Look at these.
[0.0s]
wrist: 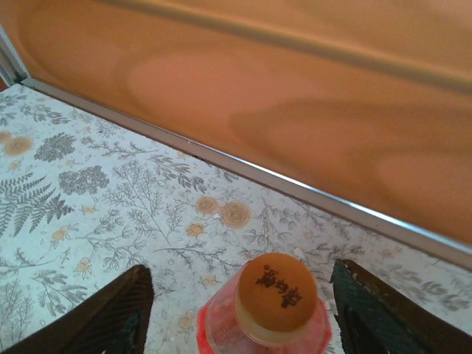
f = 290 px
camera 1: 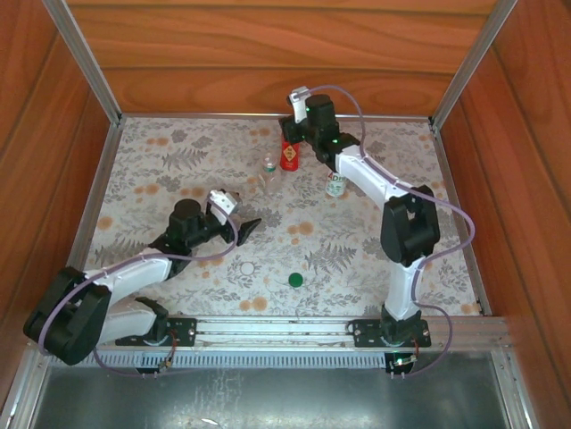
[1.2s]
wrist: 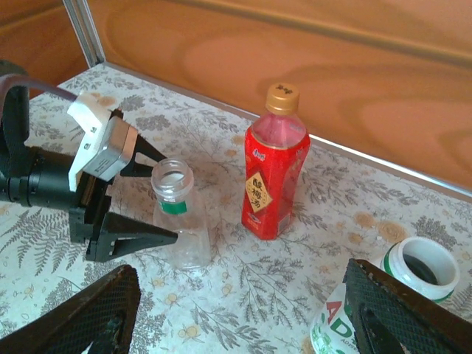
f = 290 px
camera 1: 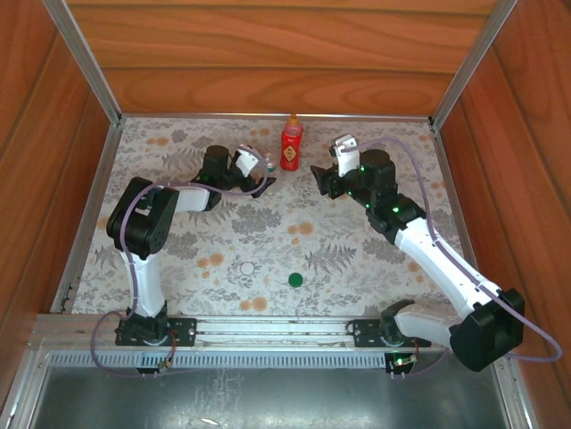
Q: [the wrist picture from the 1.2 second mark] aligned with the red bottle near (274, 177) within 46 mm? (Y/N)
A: N
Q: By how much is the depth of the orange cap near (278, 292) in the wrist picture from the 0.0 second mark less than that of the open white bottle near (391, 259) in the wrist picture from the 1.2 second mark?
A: 82 mm
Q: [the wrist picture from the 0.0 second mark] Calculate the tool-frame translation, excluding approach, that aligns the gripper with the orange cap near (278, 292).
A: 13 mm right, 10 mm down
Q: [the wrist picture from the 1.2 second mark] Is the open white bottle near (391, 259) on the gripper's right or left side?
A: right
